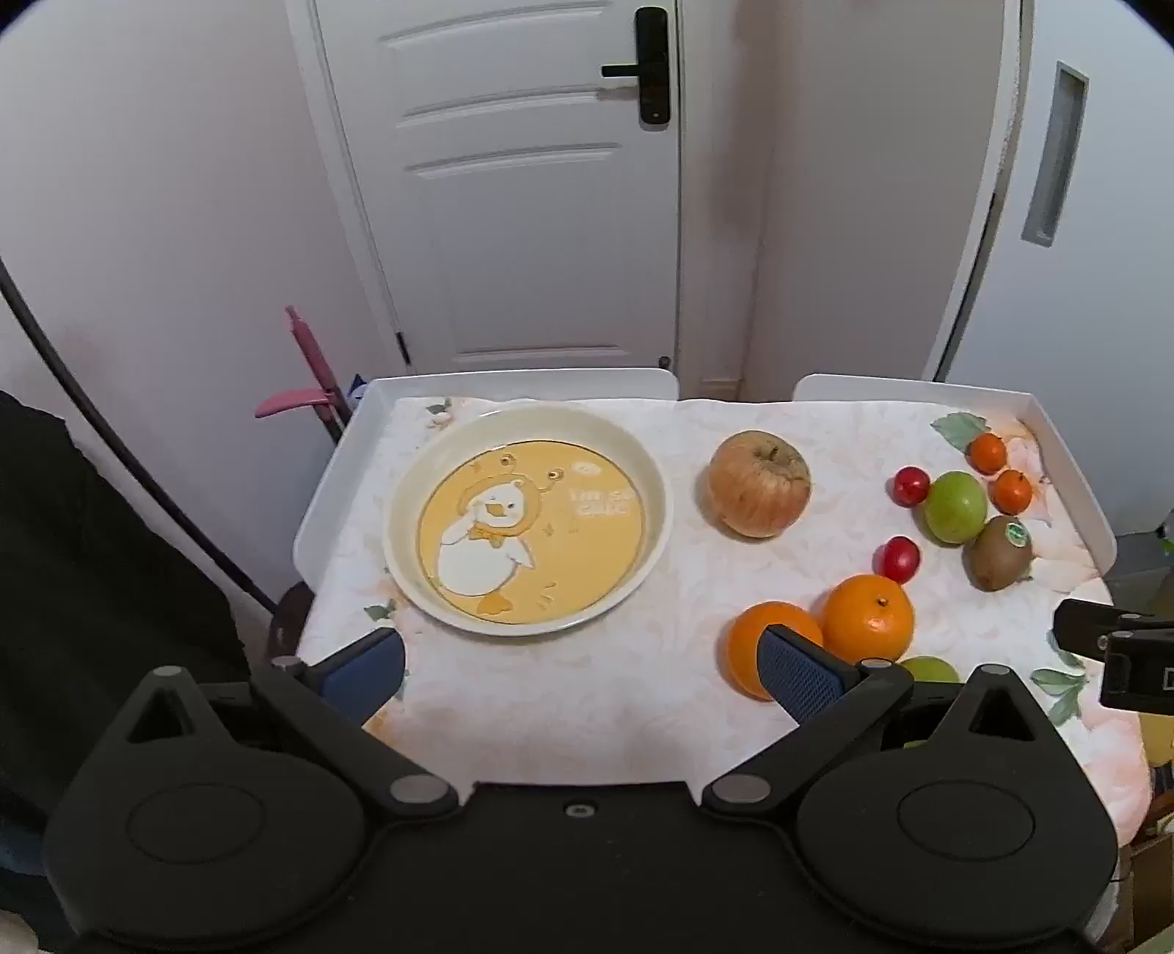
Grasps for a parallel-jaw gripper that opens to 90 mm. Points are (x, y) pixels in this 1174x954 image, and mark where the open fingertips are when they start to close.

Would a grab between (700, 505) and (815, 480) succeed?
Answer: Yes

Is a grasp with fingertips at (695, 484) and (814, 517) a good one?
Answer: Yes

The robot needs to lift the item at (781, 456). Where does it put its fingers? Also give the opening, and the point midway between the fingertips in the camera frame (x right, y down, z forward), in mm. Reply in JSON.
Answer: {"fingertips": [[696, 473], [820, 507]], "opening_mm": 90, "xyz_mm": [120, -12, 362]}

